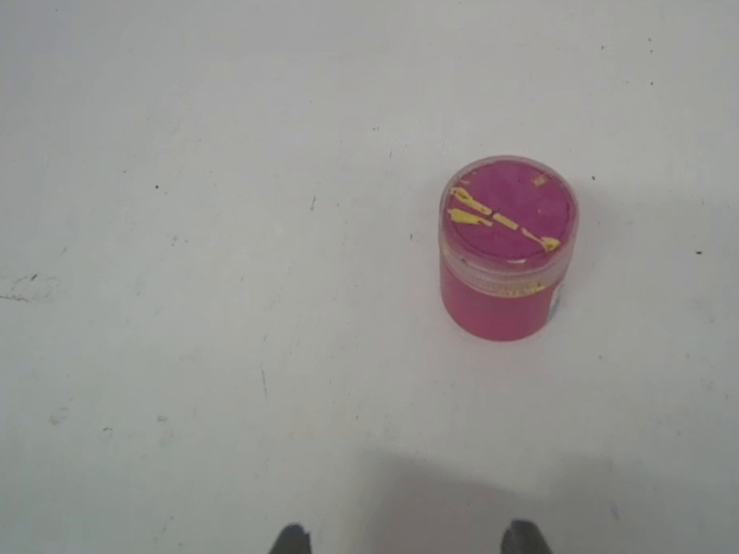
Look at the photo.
estimated depth of the pink paint jar at (504, 255): 13 cm
camera depth of the spot at pixel (247, 306): 17 cm
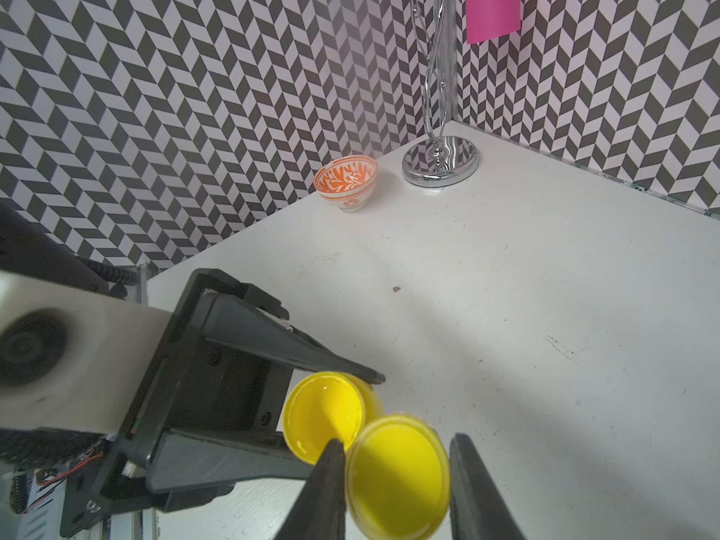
estimated depth of the lid at (397, 482): 9 cm
camera depth of the spot at pixel (96, 78): 45 cm
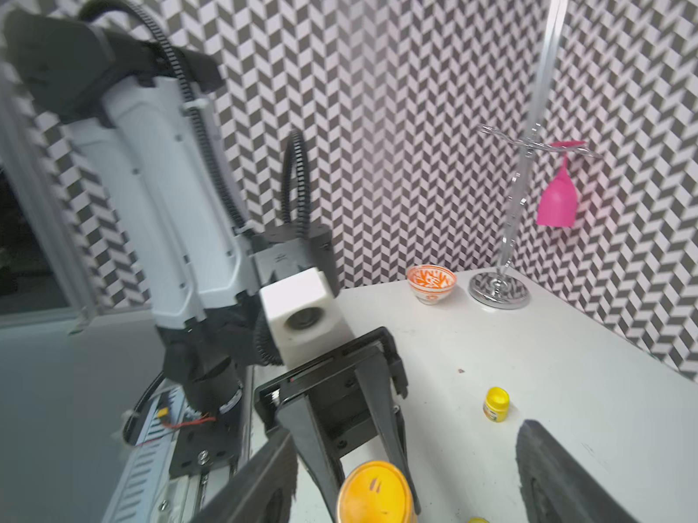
estimated depth of the spot at pixel (675, 124): 43 cm
camera depth of the spot at pixel (68, 52): 23 cm
